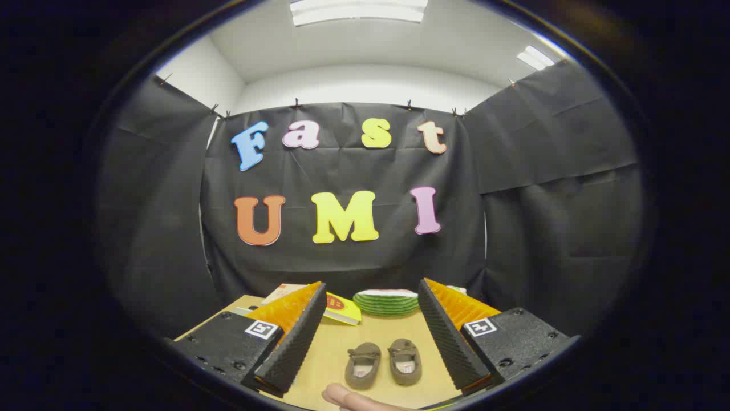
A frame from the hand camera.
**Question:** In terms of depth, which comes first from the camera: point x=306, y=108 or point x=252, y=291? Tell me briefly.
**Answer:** It looks like point x=252, y=291 is nearer.

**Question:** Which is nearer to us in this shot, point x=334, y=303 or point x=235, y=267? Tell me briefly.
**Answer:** Point x=334, y=303, by the look of it.

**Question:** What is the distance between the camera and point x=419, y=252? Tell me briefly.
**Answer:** 97.0 cm.

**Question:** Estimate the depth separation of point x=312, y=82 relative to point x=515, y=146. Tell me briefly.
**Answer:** Something like 43.2 cm.

